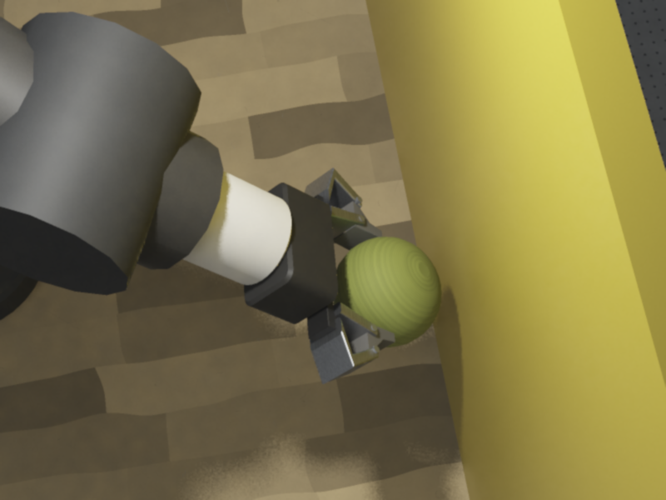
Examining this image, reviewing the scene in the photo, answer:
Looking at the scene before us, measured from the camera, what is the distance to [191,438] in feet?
3.194

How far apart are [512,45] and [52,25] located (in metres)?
0.249

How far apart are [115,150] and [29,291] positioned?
399 mm

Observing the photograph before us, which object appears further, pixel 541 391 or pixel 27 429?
pixel 27 429

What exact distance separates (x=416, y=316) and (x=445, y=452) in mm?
202

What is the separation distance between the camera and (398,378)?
0.989m

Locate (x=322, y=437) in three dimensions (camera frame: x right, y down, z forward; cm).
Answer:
(-0.8, 14.1, 97.2)

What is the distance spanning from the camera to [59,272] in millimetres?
689

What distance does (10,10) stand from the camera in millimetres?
1124

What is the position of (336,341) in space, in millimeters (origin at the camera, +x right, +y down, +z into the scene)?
(2, 54, 763)

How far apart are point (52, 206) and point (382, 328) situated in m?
0.248

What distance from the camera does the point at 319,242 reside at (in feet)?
2.532

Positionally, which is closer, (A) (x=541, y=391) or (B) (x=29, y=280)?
(A) (x=541, y=391)

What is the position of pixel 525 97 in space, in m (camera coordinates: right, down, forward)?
(0.081, -0.065, 0.546)

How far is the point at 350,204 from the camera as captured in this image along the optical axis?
0.837 m

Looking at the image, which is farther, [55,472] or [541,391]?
[55,472]

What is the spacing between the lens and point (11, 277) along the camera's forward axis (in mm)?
989

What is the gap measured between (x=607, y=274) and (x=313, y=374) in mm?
551

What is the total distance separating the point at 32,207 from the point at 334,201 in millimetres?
264

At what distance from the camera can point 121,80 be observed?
654mm

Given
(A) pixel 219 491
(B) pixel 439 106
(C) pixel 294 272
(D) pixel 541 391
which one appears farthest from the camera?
(A) pixel 219 491

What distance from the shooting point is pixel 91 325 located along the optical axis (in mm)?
1010

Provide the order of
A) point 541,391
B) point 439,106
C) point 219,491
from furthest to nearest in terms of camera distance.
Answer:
point 219,491 > point 439,106 > point 541,391
